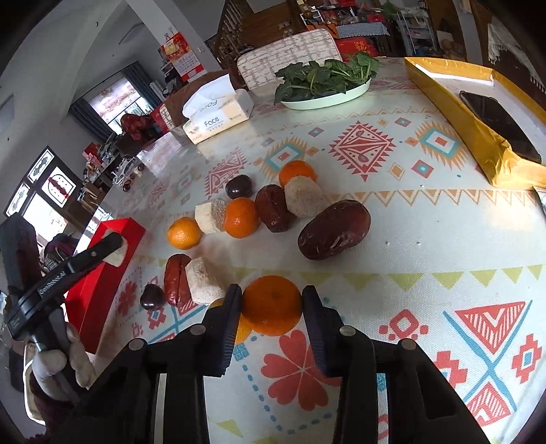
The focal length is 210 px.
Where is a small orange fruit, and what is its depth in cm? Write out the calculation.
Position in the image: (184, 233)
Edge pixels: (176, 220), (191, 248)
Apparent size = √((191 − 176)² + (248 − 220)²) = 32 px
True size ≈ 3.2 cm
Distance from the camera = focal length × true size ÷ apparent size = 210 × 3.2 ÷ 32 = 21.0 cm
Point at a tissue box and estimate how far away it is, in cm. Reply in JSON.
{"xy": [234, 110], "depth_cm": 34.5}
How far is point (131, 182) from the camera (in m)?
0.573
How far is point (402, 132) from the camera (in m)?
0.177
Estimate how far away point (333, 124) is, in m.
0.236
